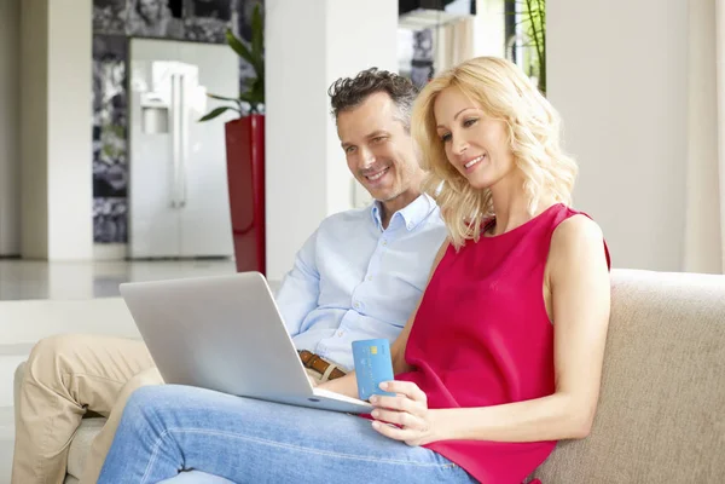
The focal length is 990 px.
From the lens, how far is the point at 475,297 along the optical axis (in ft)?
5.64

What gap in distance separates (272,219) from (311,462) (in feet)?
11.2

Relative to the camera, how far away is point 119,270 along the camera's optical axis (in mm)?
7539

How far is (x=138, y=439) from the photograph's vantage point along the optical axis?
5.30 feet

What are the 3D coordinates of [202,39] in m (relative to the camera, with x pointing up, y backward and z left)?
(1.92, -9.40, 1.52)

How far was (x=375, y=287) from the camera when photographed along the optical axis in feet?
7.43

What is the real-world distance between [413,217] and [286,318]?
0.43 m

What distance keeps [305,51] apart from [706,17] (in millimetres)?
2337

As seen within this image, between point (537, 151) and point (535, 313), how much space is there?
0.31 meters

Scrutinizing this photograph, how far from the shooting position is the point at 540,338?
1.66m

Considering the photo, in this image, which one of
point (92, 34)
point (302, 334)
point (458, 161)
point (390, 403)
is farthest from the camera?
point (92, 34)

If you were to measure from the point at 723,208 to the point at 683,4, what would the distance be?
22.5 inches

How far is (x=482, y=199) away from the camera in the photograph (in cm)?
197

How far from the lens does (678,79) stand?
257 cm

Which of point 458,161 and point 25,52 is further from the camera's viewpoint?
point 25,52

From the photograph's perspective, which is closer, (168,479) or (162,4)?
(168,479)

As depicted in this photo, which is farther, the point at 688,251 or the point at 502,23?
the point at 502,23

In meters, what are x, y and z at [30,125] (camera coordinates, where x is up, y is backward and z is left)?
(1.15, -9.73, 3.26)

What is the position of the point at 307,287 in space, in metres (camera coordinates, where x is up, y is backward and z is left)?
(-0.11, -2.51, 0.14)

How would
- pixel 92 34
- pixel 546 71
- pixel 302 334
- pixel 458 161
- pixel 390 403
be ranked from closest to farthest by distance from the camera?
pixel 390 403, pixel 458 161, pixel 302 334, pixel 546 71, pixel 92 34

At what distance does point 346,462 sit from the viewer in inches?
60.8

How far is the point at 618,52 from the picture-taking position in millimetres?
2754

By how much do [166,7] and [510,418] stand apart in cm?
834
